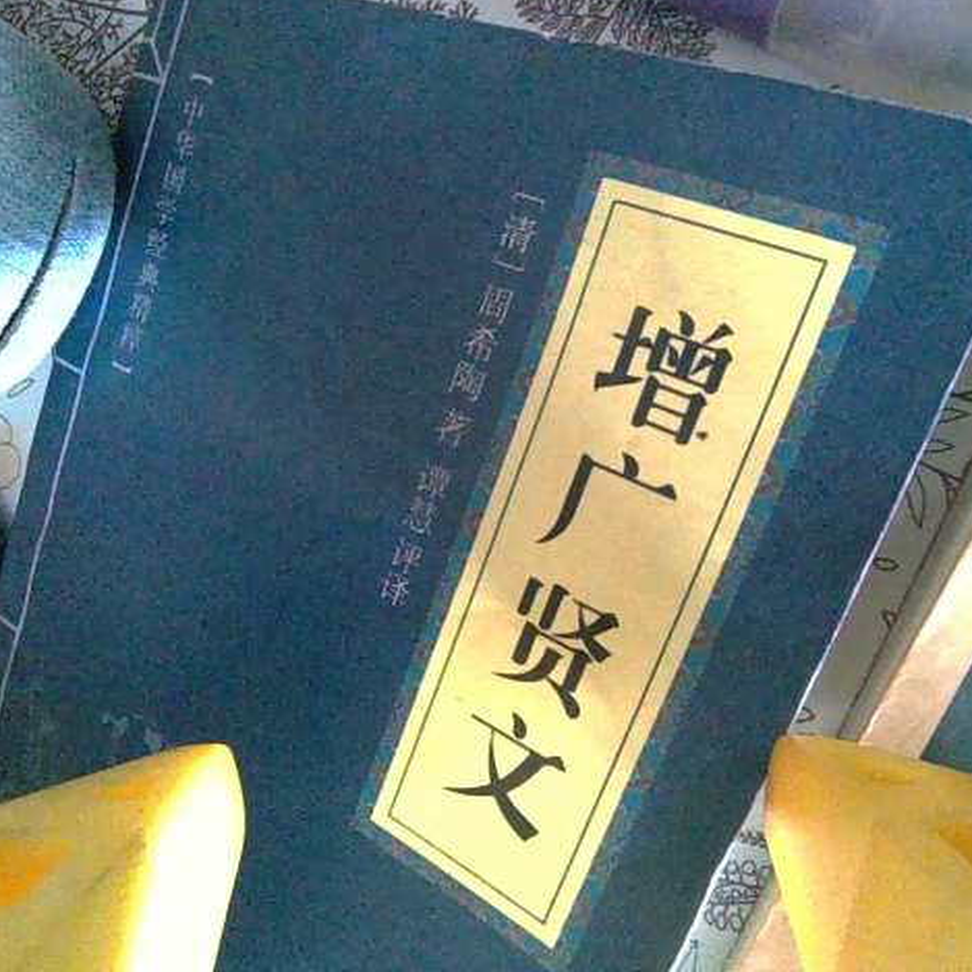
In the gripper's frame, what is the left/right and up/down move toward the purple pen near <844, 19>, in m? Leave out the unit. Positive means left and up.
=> [-0.043, +0.081]
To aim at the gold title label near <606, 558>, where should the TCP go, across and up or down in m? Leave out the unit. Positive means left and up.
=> [-0.012, +0.021]
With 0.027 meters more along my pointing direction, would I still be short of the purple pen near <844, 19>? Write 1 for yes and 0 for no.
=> 1
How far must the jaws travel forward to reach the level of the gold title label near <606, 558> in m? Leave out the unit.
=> 0.016
